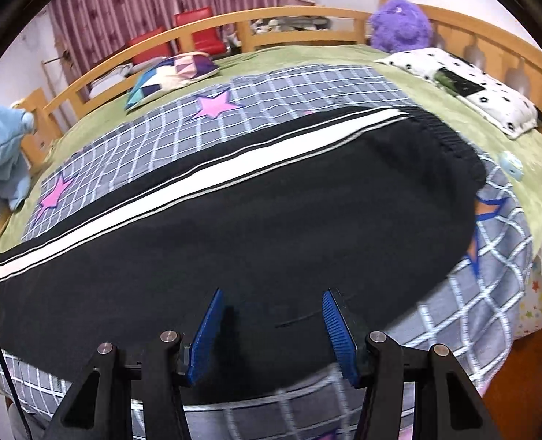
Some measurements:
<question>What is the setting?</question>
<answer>A wooden-framed bed</answer>
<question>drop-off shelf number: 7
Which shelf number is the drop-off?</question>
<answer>The drop-off is shelf number 7.</answer>
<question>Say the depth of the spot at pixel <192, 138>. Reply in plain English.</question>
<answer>The spot at pixel <192, 138> sits about 36.2 centimeters away.</answer>
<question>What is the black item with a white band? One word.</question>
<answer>Pants</answer>
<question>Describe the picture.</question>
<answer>Two dark gripper fingers reach towards a black garment with a white stripe, spread on a checked cover on a wooden-framed bed.</answer>
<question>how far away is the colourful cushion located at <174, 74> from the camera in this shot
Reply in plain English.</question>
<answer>About 62.8 centimeters from the camera.</answer>
